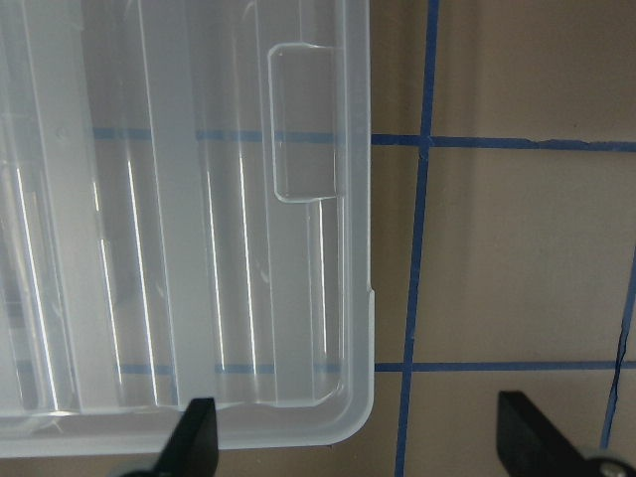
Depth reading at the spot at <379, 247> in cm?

46.5 centimetres

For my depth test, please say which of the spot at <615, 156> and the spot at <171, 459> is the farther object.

the spot at <615, 156>

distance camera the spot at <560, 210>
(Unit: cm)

46.7 centimetres

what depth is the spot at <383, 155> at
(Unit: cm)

44.6 centimetres

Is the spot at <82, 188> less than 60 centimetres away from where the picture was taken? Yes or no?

yes

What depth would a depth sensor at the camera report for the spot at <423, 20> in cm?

42.1 centimetres

